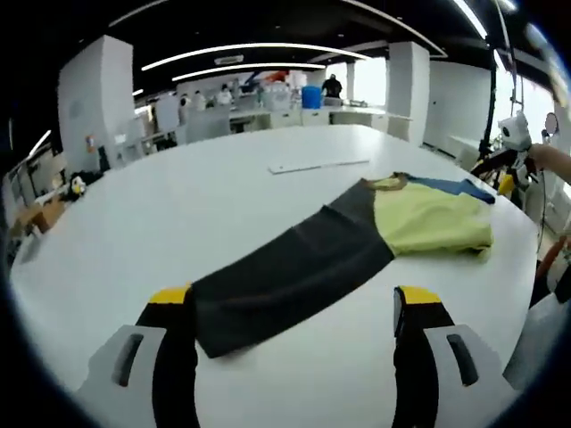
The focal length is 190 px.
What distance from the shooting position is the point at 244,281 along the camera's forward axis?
19.2cm

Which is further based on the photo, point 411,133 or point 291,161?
point 411,133

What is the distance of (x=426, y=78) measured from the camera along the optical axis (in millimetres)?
2826

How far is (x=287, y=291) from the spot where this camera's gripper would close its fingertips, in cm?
6.6

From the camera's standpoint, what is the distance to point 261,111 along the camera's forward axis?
2.215 meters

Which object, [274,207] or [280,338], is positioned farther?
[274,207]

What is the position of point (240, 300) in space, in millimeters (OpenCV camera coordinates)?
(-53, 90, 170)

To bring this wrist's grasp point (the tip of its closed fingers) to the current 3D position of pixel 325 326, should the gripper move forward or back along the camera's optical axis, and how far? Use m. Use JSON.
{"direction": "forward", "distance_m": 0.028}

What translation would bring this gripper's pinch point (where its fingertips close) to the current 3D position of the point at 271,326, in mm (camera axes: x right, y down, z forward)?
(-17, 58, 27)

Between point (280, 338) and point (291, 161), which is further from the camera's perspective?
point (291, 161)

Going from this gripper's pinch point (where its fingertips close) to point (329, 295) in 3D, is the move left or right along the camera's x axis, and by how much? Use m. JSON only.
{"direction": "right", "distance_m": 0.040}

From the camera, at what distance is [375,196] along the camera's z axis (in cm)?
33.7

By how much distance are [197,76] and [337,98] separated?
481.6 centimetres

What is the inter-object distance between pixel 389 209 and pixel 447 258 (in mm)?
133

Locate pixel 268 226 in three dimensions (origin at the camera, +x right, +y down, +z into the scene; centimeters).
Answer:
(-3.6, 2.4, 28.0)

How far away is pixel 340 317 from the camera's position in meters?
0.159

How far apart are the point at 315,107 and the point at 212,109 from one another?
1.471 metres

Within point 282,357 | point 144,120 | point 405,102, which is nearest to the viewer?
point 282,357

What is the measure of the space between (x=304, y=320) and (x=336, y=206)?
201mm

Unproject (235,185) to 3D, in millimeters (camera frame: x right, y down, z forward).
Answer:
(-124, -54, 399)

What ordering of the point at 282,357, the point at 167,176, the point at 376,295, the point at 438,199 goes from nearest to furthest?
the point at 282,357 < the point at 376,295 < the point at 438,199 < the point at 167,176

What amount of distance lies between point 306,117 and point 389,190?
7.172 feet

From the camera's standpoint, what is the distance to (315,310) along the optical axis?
0.167 meters

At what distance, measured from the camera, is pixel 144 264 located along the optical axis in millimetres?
206

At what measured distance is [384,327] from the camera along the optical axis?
5.61 inches

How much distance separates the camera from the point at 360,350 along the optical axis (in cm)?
12.7

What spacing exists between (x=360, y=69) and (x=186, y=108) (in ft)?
17.672
